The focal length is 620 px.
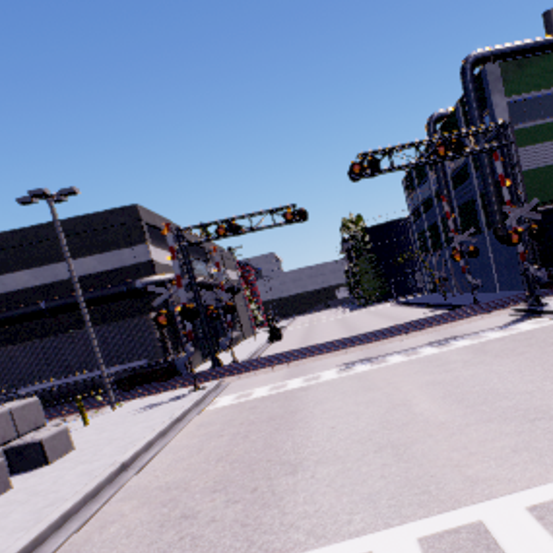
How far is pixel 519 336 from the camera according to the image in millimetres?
21844

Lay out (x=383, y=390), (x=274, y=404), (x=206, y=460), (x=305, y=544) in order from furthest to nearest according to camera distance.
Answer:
1. (x=274, y=404)
2. (x=383, y=390)
3. (x=206, y=460)
4. (x=305, y=544)

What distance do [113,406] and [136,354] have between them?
7.09 metres

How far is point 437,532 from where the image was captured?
7.00 metres

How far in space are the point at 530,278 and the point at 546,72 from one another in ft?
58.6

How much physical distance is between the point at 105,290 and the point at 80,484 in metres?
26.6

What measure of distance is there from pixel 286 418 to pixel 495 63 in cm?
3206

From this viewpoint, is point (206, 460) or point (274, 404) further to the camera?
point (274, 404)

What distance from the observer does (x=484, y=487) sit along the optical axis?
7.98 meters

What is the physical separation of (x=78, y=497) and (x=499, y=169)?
2343cm

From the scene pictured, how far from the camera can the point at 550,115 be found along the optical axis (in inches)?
1590

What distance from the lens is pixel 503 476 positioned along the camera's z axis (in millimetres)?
8202

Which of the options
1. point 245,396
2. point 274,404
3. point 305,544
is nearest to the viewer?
point 305,544

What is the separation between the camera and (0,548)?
36.5ft

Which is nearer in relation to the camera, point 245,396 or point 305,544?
point 305,544

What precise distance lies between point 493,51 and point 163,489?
3809 cm

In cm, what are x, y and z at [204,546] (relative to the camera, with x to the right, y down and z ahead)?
(-101, 395, 901)

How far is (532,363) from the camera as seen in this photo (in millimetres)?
15941

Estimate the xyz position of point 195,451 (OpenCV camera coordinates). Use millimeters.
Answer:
(-2008, 4606, 16495)

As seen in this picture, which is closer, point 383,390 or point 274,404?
point 383,390

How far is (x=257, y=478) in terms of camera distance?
12.0 m

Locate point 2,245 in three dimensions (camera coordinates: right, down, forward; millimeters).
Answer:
(-15659, -1391, 42333)

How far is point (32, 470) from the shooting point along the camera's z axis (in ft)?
61.3
